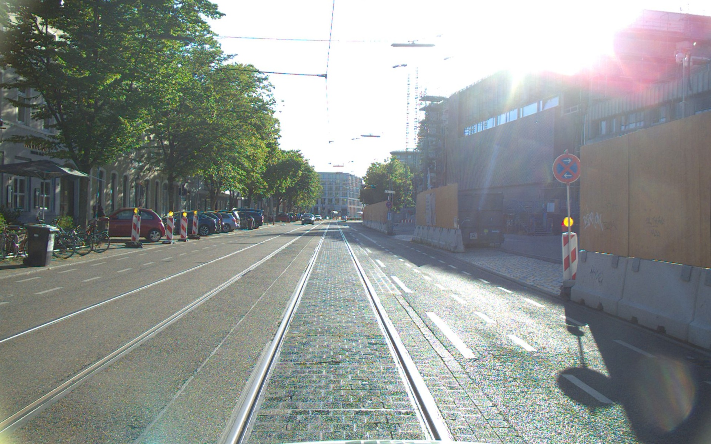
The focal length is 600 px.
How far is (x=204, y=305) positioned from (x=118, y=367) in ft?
12.5

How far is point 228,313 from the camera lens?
889 cm

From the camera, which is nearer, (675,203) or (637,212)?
(675,203)

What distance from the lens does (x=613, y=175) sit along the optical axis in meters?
10.9

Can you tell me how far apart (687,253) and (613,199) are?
2.39 metres

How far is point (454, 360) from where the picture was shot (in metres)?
6.40

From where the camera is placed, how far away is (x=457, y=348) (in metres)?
7.18

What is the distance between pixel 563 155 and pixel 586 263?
2.23 meters

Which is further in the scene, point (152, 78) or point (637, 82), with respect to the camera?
point (637, 82)

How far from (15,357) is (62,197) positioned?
93.4 feet

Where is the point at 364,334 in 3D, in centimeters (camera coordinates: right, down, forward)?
(5, 142, 770)

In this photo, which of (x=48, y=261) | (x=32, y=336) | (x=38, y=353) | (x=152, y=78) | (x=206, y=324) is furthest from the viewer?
(x=152, y=78)

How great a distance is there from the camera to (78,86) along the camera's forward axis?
2174 centimetres

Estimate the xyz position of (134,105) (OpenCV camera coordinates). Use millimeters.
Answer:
(-9540, -4548, 25178)

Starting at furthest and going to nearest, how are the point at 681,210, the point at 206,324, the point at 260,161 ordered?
the point at 260,161, the point at 681,210, the point at 206,324

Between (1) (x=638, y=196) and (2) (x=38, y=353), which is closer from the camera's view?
(2) (x=38, y=353)

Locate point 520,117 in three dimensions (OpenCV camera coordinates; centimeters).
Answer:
(1831, -1110, 6894)

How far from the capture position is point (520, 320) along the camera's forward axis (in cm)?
939

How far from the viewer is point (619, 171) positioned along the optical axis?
34.9ft

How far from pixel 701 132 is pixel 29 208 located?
2830cm

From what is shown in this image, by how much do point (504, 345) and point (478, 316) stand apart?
2185 mm

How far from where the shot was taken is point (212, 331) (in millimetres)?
7611

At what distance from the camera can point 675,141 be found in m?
8.88
